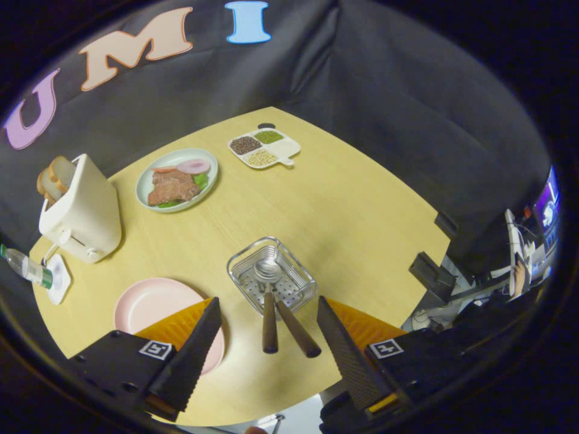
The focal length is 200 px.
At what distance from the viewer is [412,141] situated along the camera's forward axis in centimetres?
53.2

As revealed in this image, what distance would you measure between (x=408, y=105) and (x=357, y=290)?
2.191 ft

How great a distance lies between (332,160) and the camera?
508 mm

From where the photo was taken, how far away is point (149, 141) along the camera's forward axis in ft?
1.595

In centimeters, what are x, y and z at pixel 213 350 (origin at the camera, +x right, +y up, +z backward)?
(-10.9, -23.0, -21.4)

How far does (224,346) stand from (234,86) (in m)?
0.810

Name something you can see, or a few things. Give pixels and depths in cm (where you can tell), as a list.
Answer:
- brown-handled spoon [268,302]
- silver wire cutlery holder [271,276]
- plate [155,304]: 23.6 cm
- bench [342,205]: 41.4 cm

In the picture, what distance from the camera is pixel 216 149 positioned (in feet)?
1.622

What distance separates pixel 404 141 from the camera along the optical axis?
554 mm

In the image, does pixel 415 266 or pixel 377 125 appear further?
pixel 377 125

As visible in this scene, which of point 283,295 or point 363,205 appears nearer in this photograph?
point 283,295

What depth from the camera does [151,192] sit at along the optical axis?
13.63 inches

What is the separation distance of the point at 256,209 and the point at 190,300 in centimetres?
23.1

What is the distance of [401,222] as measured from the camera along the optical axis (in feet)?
1.322

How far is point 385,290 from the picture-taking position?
0.306m

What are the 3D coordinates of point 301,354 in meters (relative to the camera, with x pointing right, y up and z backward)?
(0.025, -0.240, -0.233)

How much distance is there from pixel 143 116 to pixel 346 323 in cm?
71.2

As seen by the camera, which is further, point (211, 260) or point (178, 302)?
point (211, 260)
